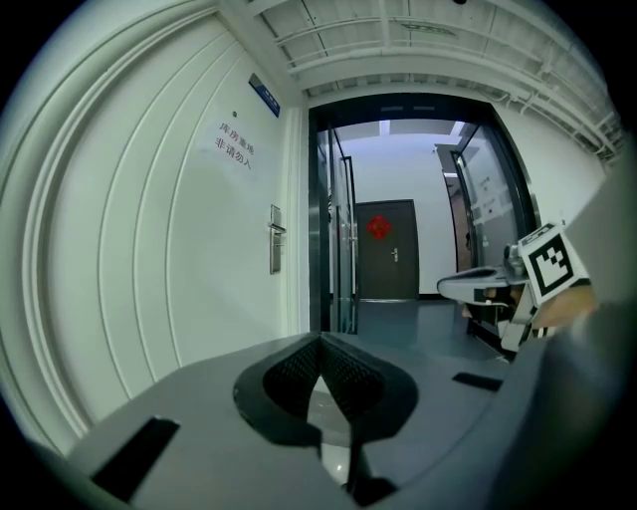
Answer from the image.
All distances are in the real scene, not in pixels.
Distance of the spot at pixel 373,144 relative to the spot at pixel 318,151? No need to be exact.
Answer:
About 134 inches
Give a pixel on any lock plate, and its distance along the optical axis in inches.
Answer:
277,239, 28 inches
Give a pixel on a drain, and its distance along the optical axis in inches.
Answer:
I can't answer that: there isn't a drain in the photo.
